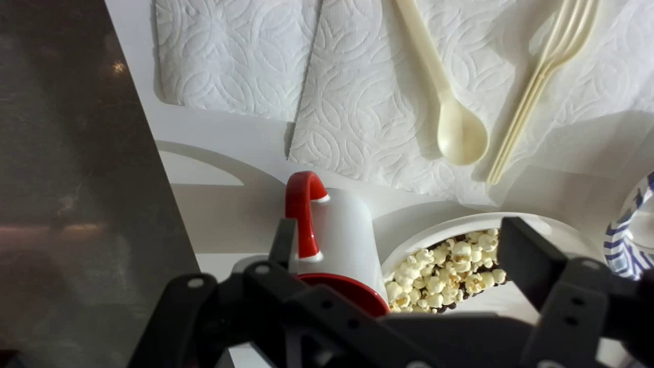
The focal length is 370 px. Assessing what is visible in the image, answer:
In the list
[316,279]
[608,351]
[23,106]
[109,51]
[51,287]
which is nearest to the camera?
[316,279]

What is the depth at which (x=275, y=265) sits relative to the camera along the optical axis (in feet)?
0.386

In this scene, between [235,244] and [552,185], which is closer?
[552,185]

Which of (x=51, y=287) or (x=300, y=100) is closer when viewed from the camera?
(x=300, y=100)

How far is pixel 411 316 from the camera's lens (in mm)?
97

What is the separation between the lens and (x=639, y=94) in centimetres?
25.8

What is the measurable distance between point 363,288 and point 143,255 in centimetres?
135.8

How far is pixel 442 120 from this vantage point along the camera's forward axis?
268 millimetres

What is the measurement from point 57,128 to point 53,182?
21.0 cm

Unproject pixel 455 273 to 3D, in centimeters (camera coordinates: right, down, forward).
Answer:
(11.1, 7.6, 33.0)

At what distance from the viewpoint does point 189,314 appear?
9.4 cm

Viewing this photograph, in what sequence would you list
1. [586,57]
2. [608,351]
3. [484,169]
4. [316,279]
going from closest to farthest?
[316,279] → [586,57] → [484,169] → [608,351]

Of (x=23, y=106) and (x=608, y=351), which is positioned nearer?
(x=608, y=351)

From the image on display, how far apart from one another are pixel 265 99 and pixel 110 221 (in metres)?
1.252

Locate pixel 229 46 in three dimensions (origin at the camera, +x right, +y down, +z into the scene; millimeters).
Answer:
(-68, -96, 255)

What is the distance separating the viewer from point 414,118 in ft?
0.898

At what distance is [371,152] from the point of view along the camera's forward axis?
29.0cm

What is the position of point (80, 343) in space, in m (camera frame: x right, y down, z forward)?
(-1.094, 0.690, 1.653)

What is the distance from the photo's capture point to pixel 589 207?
31.0 cm

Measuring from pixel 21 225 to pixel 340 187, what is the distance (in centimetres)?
148.6

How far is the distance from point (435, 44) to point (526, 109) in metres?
0.081

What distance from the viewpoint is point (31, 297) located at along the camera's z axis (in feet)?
4.955

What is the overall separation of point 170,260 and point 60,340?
0.771m
